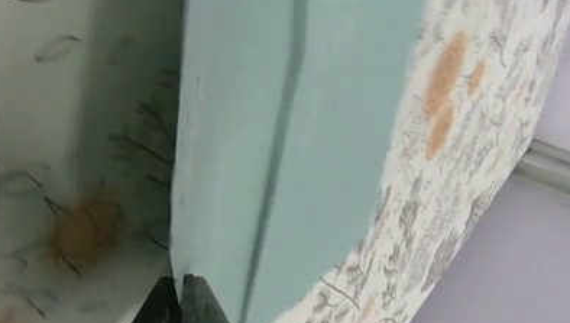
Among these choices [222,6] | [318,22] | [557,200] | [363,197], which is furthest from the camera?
[557,200]

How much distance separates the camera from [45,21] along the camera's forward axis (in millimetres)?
98

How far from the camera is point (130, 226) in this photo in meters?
0.140

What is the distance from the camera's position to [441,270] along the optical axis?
1.636ft

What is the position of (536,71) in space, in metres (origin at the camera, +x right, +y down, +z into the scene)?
(0.172, -0.061, 0.477)

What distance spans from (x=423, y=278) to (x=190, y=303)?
0.361m

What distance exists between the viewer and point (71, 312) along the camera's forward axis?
133 mm

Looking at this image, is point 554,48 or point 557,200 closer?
point 554,48

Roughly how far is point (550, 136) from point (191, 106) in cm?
52.4

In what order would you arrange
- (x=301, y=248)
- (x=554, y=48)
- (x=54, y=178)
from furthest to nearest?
(x=554, y=48) → (x=301, y=248) → (x=54, y=178)

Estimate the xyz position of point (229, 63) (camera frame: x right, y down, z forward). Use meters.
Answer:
(-0.013, -0.023, 0.147)

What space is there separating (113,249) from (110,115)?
0.112 ft

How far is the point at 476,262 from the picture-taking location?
0.555m

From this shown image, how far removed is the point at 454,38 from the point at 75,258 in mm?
212

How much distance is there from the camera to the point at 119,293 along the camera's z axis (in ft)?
0.479

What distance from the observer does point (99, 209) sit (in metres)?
0.128

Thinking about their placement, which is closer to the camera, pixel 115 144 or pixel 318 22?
pixel 115 144

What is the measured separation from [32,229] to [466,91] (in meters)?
0.273

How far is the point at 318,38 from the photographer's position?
0.178 metres

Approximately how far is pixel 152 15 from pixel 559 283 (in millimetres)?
501

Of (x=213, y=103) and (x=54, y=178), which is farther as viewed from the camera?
(x=213, y=103)

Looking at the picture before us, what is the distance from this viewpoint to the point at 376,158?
0.849ft

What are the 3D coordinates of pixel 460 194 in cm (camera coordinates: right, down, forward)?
(11.4, 2.3, 44.0)
